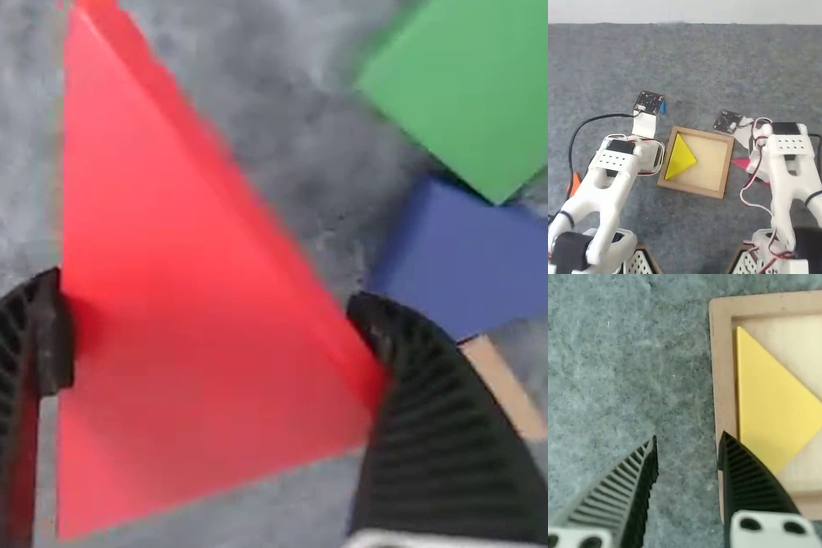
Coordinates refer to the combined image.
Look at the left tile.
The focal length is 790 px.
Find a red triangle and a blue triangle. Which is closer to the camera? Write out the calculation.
Red triangle: pixel (176, 286), depth ≈ 10.8 cm
Blue triangle: pixel (492, 259), depth ≈ 15.0 cm
Compare the depths: 10.8 < 15.0
Answer: red triangle
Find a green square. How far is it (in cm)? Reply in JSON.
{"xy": [510, 62], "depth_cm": 13.3}
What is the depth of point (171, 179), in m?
0.100
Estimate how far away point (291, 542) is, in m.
0.194
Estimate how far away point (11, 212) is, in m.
0.153
